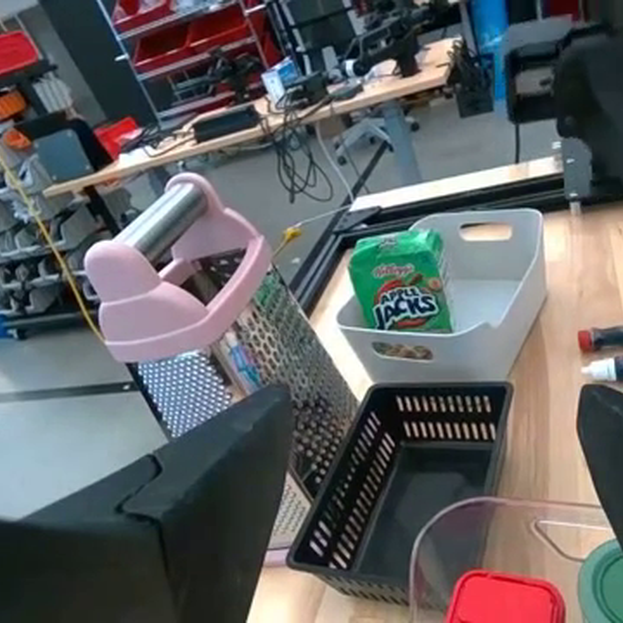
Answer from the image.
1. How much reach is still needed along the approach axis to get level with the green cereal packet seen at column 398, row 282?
Roughly 348 mm
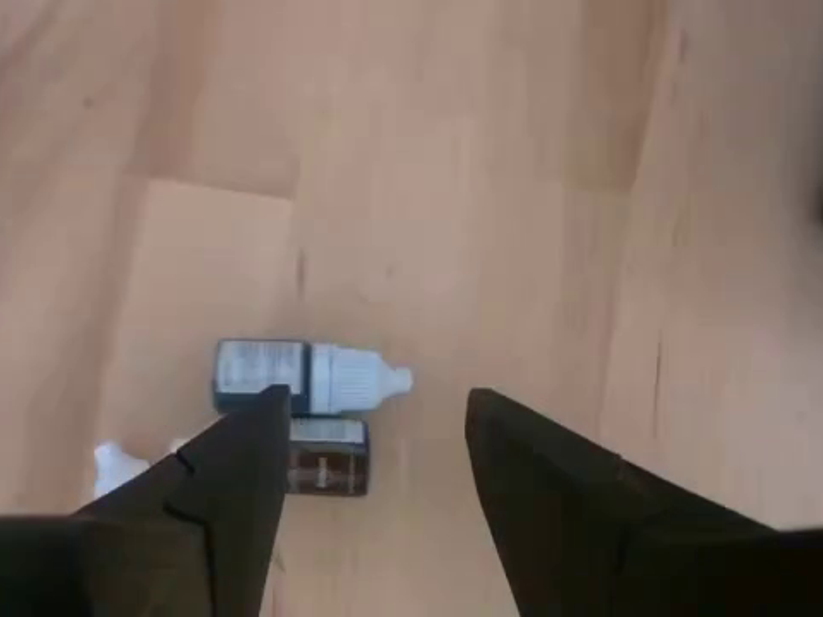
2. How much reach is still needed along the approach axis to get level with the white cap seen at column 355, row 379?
Roughly 26 mm
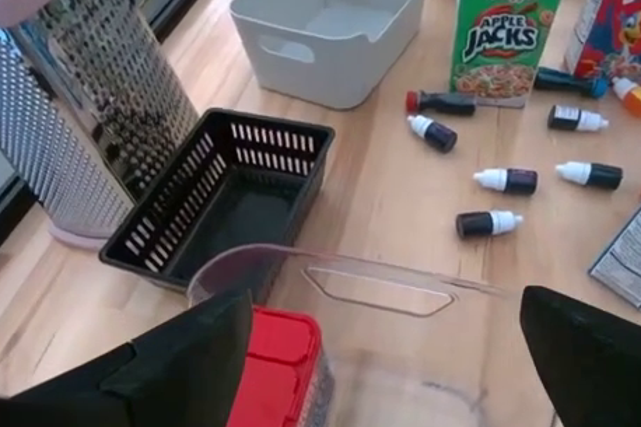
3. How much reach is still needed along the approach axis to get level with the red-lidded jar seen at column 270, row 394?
Roughly 68 mm
